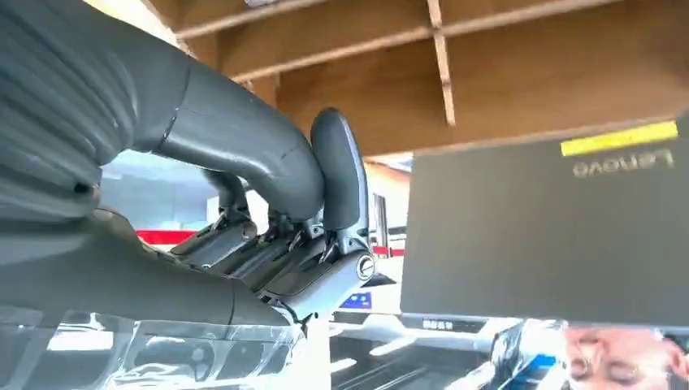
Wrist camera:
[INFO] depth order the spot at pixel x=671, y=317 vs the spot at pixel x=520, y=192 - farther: spot at pixel x=520, y=192
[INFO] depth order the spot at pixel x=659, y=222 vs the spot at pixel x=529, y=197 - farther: spot at pixel x=529, y=197
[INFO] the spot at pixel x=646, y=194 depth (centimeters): 25.8
